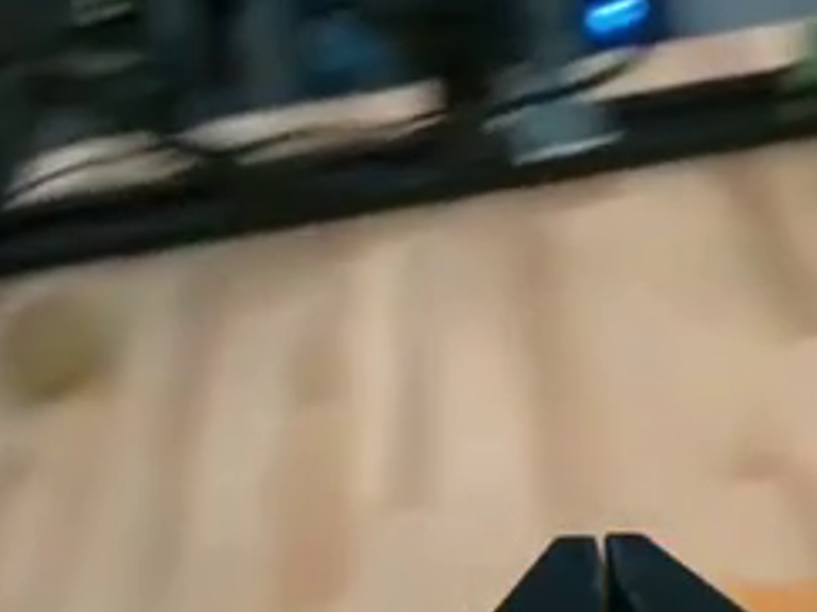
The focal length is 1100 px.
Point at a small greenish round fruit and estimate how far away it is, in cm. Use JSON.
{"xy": [52, 344], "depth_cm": 62.4}
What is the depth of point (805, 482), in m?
0.505
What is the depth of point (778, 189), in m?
0.693
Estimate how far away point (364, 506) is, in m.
0.533
